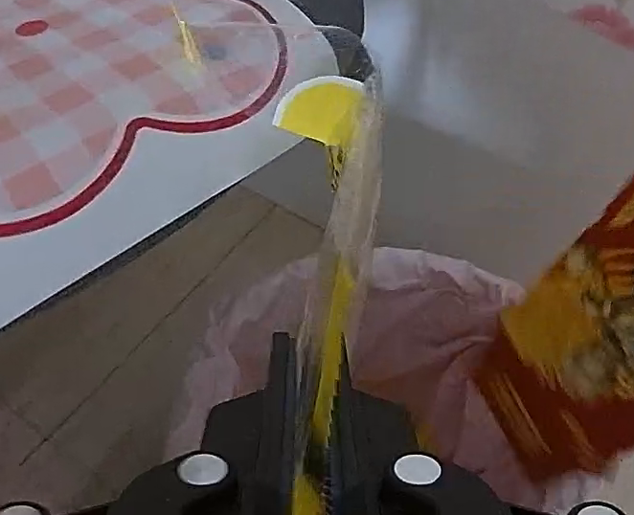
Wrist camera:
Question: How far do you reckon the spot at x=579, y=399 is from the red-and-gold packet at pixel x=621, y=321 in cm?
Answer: 4.9 centimetres

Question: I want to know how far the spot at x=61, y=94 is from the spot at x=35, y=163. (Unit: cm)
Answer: 3.5 centimetres

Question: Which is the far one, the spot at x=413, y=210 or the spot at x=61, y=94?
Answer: the spot at x=413, y=210

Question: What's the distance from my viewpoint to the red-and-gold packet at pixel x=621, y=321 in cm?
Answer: 20.1 centimetres

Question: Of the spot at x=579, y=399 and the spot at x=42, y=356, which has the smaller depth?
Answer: the spot at x=579, y=399

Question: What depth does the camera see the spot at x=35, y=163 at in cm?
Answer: 17.2 centimetres

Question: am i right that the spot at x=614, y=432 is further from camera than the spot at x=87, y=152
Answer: yes

